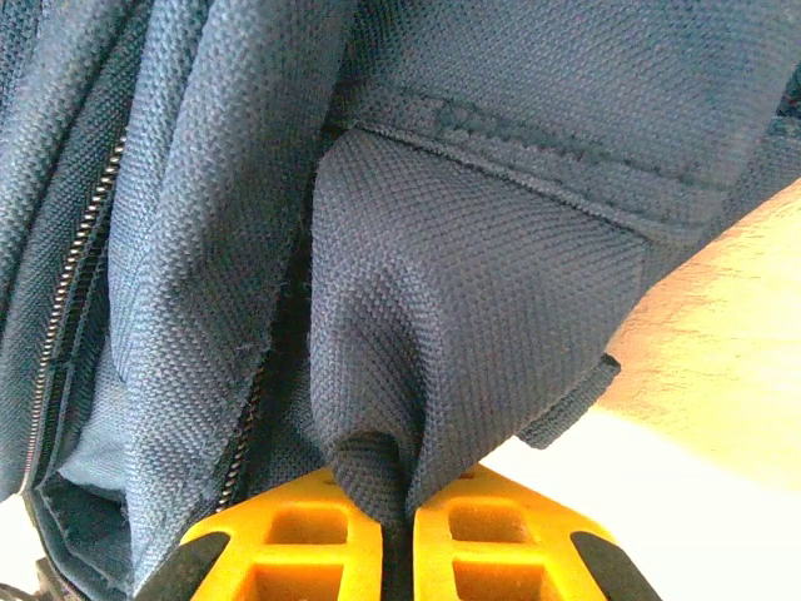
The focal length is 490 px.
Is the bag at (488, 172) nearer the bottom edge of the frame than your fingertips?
no
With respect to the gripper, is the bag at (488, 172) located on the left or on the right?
right
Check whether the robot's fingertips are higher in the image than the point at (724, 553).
yes
